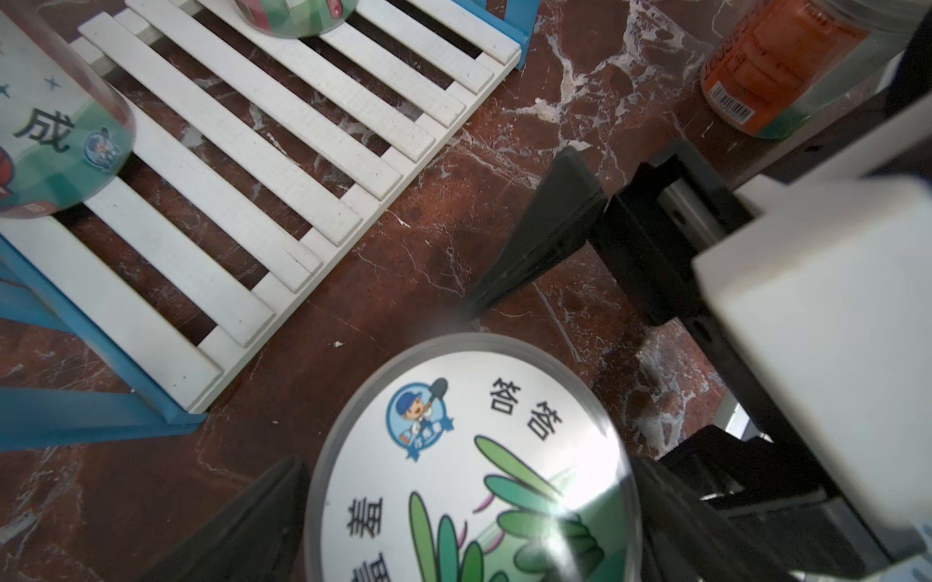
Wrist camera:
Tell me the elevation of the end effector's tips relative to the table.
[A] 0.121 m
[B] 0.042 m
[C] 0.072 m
[C] 0.072 m
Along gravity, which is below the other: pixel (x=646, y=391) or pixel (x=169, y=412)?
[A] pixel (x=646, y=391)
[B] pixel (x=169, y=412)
[A] pixel (x=646, y=391)
